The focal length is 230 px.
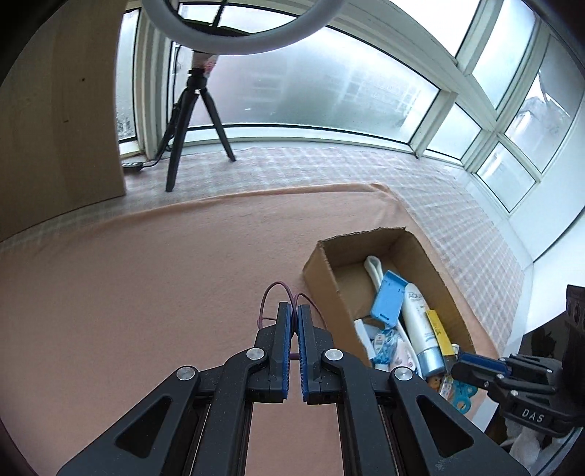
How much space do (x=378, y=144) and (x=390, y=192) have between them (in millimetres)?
260

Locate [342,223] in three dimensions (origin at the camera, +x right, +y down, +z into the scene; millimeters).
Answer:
(78, -43, 356)

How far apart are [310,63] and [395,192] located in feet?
1.180

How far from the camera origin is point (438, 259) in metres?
0.377

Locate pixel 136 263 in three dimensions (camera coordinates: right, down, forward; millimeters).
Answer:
(-189, 17, 221)

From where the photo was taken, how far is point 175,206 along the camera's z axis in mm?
281

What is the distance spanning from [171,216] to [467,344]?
1.400 feet

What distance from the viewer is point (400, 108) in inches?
21.30

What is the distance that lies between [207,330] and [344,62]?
1.936 ft

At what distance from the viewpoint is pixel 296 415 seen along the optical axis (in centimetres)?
17.8

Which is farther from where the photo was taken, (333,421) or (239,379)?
(333,421)

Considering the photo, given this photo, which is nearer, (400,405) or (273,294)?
(400,405)

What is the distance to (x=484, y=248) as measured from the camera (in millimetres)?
496

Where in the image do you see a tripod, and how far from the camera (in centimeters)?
(182,127), 26.1 centimeters

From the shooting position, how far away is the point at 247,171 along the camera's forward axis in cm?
38.1

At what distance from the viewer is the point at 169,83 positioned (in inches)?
10.56

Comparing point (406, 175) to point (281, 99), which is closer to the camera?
point (281, 99)

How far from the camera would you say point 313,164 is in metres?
0.454
